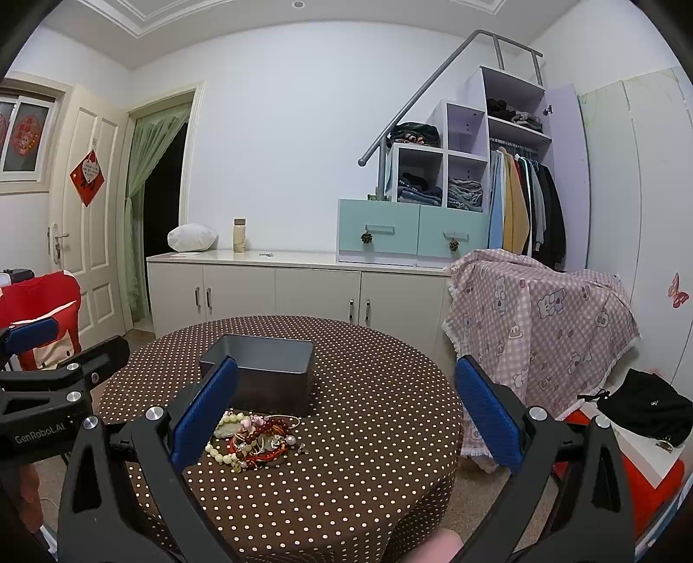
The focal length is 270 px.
The surface at column 331, row 94 and the surface at column 161, row 230: distance? [centimetres] Digits only. -> 185
is the surface at column 327, row 303 further away than 70 cm from cam -> yep
Tell me the distance from the viewpoint to the surface at column 218, row 355. [centimetres] Digits only. -> 31
What is the distance between the surface at column 218, row 355 and the surface at column 251, row 226, measured point to point? [centimetres] Digits only. -> 140
